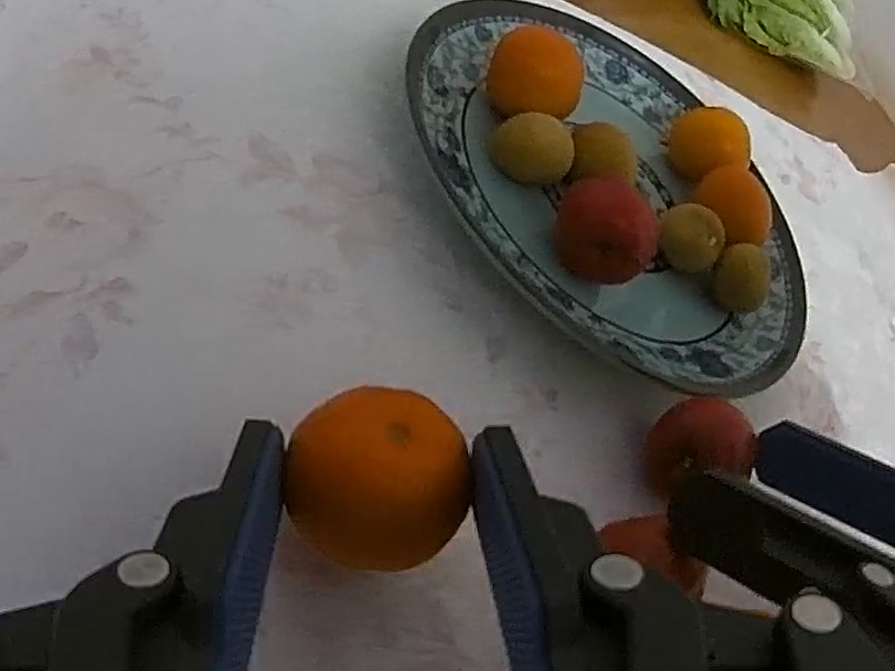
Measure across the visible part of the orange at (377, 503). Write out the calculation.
Actual span ≈ 3.3 cm
Opposite edges: (377, 387), (377, 570)
Span in pixels = 570 − 387 = 183 px
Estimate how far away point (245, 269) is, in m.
0.16
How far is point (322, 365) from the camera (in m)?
0.16
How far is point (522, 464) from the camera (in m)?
0.11
